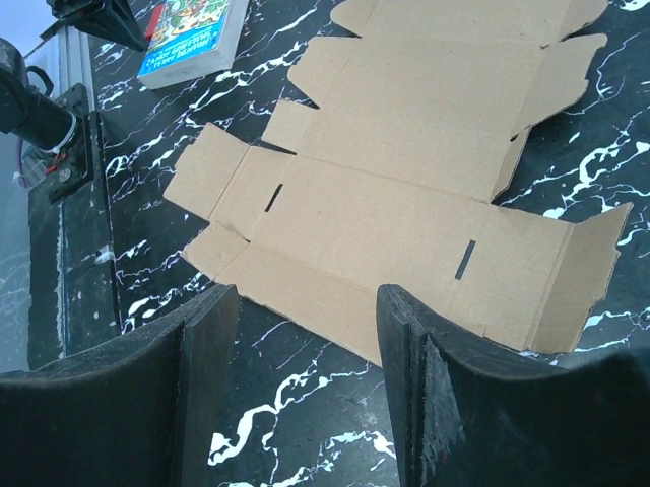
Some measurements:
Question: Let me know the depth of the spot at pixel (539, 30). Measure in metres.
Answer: about 0.32 m

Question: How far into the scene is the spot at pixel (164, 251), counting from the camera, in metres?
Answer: about 0.39 m

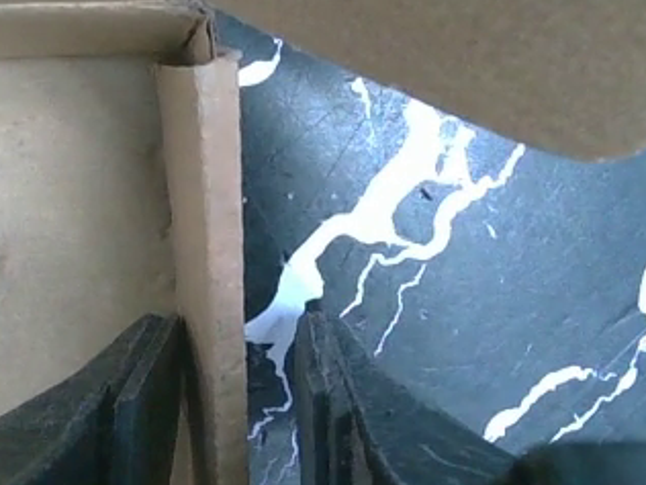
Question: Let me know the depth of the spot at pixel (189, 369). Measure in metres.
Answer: about 0.14 m

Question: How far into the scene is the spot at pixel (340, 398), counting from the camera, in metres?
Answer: about 0.10 m

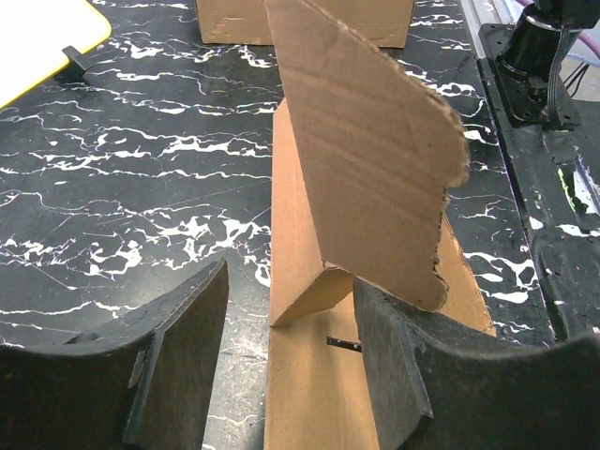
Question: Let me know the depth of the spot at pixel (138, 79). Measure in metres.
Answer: about 0.43 m

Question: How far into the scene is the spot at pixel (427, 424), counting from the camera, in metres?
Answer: about 0.07 m

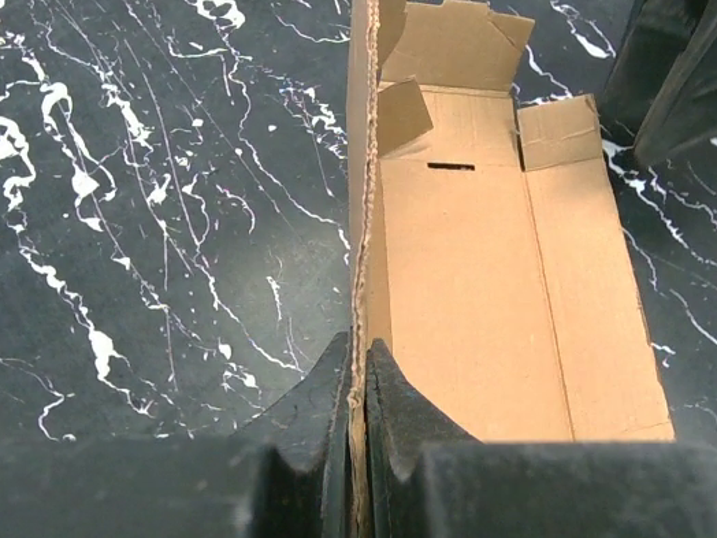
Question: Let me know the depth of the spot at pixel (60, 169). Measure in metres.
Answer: about 0.34 m

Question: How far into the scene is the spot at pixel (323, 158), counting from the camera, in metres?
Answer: about 0.34 m

